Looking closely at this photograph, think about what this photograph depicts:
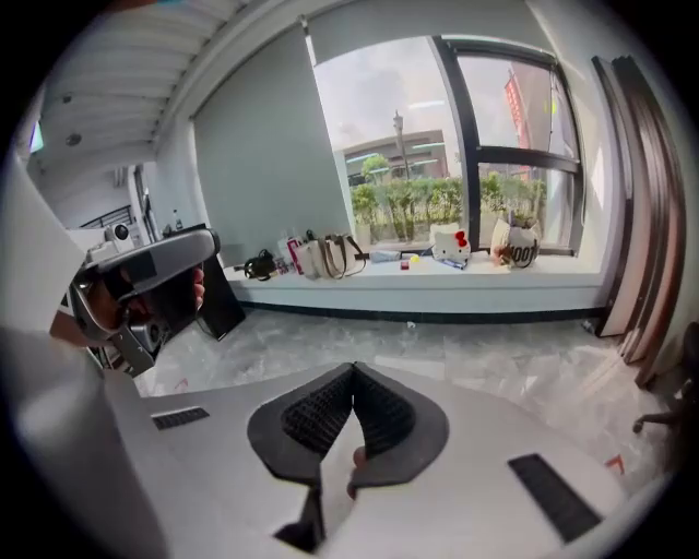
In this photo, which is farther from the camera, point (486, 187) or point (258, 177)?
point (258, 177)

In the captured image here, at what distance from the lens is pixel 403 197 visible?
3.528 ft

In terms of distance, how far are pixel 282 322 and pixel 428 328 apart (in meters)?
1.300

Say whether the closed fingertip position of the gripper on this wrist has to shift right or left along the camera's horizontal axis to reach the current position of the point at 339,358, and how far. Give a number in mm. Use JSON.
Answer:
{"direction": "left", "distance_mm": 80}

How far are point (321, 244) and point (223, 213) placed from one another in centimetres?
146.2

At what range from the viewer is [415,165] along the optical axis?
942 millimetres

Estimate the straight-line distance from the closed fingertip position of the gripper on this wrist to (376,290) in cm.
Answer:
104.1

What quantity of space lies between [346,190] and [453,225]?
815mm

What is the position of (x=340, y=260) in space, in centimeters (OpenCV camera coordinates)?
(-8.5, -12.5, 118.3)

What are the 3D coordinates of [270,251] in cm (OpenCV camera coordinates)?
(-84.6, -27.0, 160.4)

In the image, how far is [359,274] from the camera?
1135 mm

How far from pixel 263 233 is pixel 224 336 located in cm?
118.6

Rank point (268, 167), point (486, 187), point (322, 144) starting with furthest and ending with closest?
point (268, 167) > point (322, 144) > point (486, 187)

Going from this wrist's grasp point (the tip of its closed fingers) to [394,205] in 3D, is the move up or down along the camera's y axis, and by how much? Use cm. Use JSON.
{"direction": "up", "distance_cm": 57.6}

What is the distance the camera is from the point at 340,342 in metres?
1.177

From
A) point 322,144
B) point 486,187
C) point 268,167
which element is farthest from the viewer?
point 268,167

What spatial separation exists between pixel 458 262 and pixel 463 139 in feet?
2.602

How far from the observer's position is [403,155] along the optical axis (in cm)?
93.4

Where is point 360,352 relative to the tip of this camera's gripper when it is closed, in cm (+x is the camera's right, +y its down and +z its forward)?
(6.7, 44.8, 95.0)

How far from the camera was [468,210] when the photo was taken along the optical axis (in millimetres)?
917

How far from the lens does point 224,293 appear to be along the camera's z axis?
1469 mm

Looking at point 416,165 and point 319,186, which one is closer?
point 416,165

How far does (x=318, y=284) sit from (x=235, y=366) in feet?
3.261

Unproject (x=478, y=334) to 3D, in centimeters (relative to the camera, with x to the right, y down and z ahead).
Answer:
(82.8, 37.2, 89.5)

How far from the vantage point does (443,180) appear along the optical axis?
929mm

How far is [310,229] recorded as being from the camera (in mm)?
1347

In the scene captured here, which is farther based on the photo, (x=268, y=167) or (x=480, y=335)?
(x=268, y=167)
